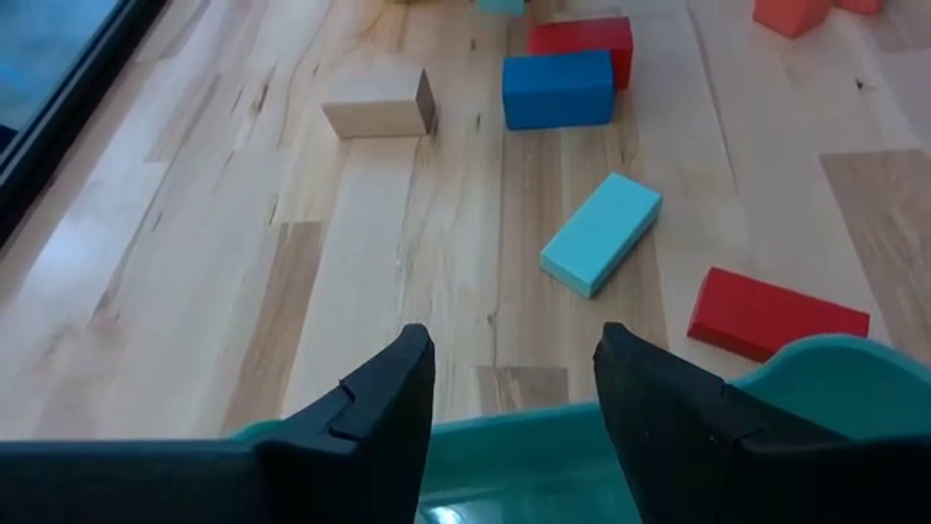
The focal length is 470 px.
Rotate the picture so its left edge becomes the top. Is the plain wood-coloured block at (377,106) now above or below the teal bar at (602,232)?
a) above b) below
a)
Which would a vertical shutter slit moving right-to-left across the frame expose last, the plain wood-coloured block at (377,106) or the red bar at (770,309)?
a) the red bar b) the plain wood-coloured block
b)
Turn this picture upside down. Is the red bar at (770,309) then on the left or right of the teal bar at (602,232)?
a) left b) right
a)
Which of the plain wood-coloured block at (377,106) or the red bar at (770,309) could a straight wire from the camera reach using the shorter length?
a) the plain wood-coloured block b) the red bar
b)
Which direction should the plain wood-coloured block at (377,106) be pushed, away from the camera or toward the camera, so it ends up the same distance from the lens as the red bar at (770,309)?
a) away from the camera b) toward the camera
b)
